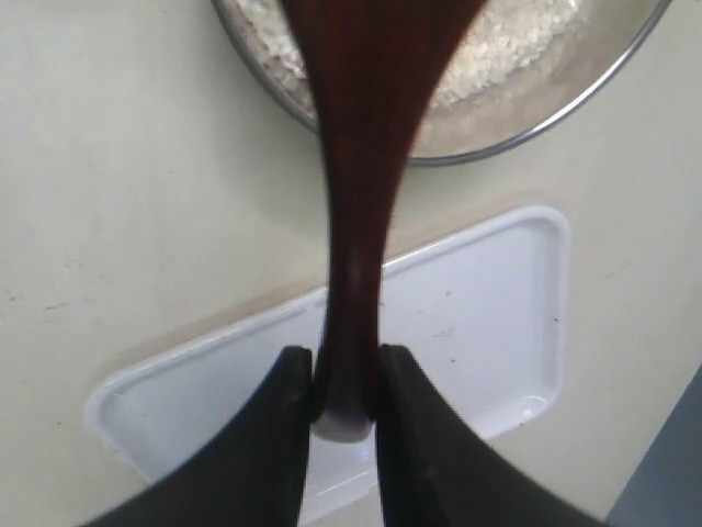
Say the depth of the spoon at 351,219.

About 3.4 inches from the camera.

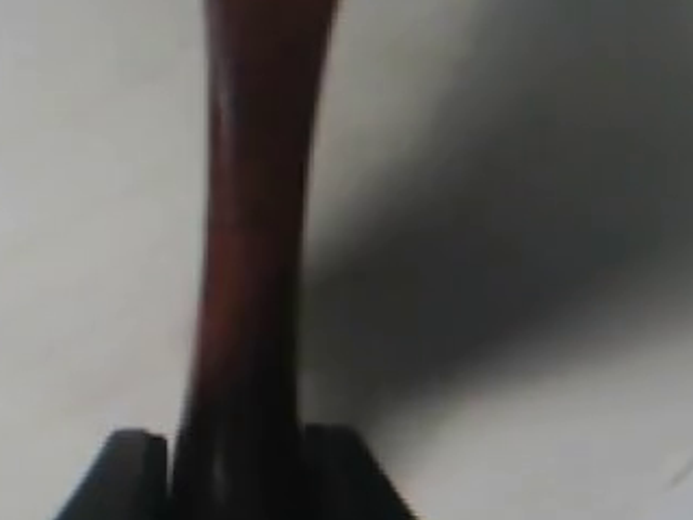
Say the depth of the reddish-brown wooden spoon at 260,161.

About 3.6 inches from the camera.

